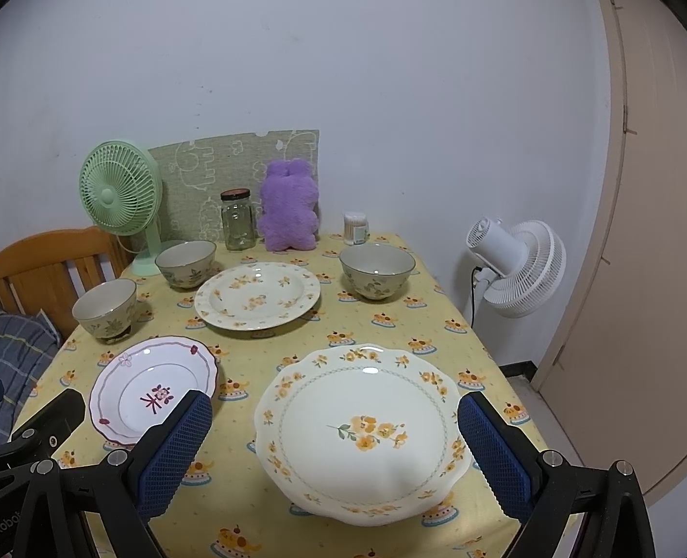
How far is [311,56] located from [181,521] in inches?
34.01

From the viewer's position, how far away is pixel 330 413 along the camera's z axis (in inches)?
11.61

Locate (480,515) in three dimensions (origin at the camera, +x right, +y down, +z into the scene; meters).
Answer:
(0.129, 0.209, 0.187)

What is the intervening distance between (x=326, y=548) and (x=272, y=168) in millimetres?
726

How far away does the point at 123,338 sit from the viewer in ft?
1.275

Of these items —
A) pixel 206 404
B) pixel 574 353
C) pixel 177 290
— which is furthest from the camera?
pixel 574 353

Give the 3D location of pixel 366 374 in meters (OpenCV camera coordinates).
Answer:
(0.027, 0.112, 0.338)

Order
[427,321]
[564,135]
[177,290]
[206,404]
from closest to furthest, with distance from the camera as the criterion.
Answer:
[206,404] → [427,321] → [177,290] → [564,135]

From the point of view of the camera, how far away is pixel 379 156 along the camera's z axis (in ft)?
2.384

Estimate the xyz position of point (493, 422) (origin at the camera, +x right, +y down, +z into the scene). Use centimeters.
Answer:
(4.9, 4.5, 7.9)

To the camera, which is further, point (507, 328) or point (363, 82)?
point (507, 328)

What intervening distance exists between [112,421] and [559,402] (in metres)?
1.520

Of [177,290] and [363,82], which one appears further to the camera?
[363,82]

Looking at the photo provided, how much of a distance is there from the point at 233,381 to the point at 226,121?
61.4cm

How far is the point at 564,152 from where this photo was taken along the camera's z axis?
755 millimetres

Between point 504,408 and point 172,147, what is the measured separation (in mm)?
868

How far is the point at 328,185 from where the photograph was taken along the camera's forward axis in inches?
29.38

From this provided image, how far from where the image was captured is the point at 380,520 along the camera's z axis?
0.554ft

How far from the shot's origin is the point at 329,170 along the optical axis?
0.729 meters

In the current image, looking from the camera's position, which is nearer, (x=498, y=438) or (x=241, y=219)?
(x=498, y=438)

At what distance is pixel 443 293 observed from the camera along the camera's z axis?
0.542 meters

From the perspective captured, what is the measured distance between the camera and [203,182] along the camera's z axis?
2.255ft

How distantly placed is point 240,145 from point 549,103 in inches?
37.24
